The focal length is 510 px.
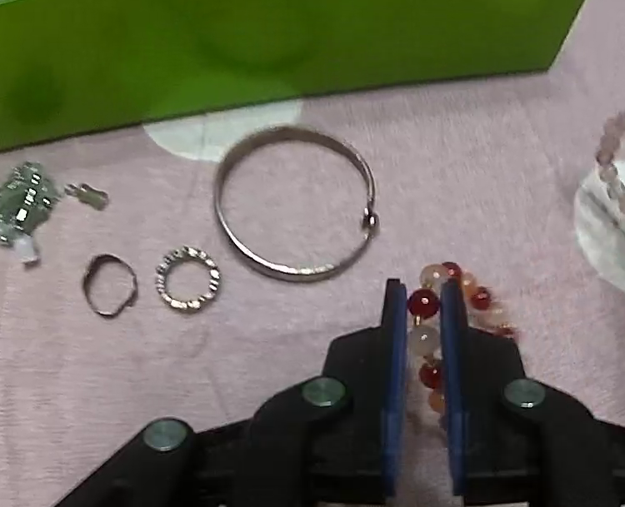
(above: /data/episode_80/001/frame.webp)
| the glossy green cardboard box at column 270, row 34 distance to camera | 17.1 cm |
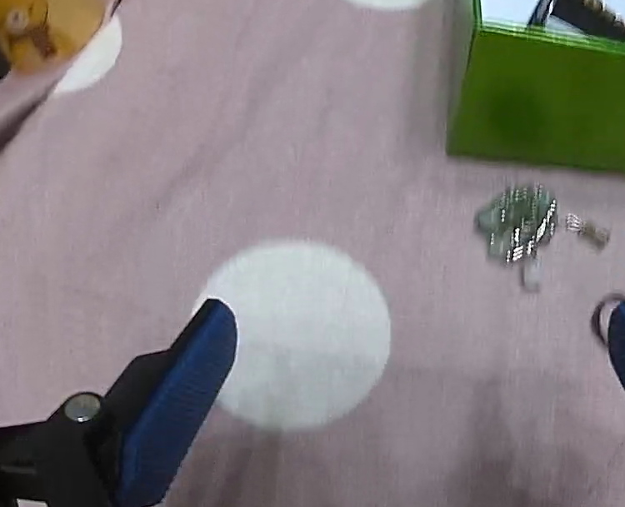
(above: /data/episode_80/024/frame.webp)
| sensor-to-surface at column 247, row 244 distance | 19.9 cm |
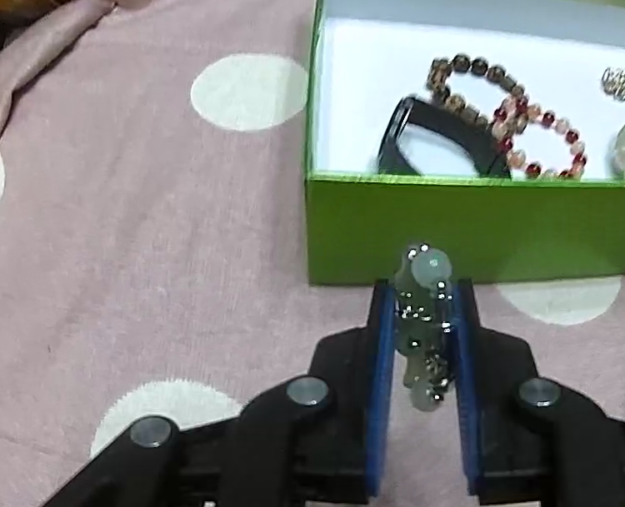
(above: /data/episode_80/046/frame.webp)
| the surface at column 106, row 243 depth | 23.6 cm |
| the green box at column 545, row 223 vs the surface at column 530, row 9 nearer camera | The green box at column 545, row 223 |
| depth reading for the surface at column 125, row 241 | 23.7 cm |
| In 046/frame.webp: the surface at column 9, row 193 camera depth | 24.6 cm |
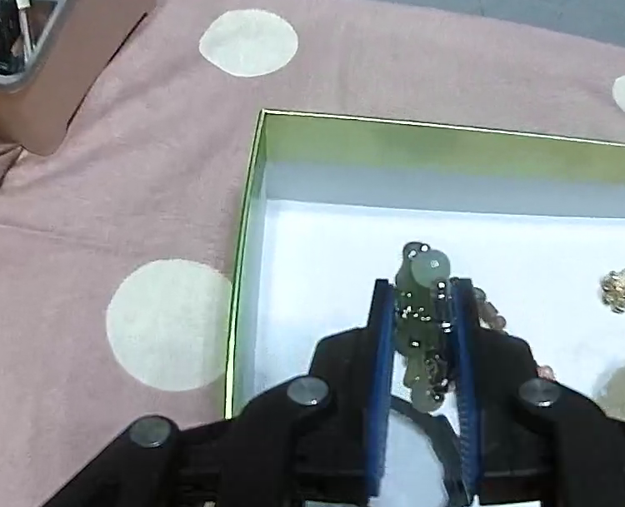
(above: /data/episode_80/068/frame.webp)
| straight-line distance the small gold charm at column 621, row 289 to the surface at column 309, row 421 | 25.6 cm |
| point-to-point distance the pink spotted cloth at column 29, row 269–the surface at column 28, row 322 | 3.1 cm |
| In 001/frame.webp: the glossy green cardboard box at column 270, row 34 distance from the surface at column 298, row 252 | 7.8 cm |
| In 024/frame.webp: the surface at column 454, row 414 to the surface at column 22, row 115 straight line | 24.1 cm |
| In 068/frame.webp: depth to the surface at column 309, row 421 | 7.6 cm |
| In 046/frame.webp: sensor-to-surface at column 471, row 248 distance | 19.7 cm |
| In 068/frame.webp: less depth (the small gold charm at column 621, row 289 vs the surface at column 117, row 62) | The small gold charm at column 621, row 289 |
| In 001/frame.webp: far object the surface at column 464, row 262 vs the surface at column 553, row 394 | The surface at column 464, row 262 |
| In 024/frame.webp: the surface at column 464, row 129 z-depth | 18.8 cm |
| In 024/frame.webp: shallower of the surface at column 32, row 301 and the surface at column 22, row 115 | The surface at column 32, row 301 |
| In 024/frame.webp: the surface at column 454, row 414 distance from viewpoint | 16.6 cm |
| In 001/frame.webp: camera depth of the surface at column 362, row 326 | 17.0 cm |
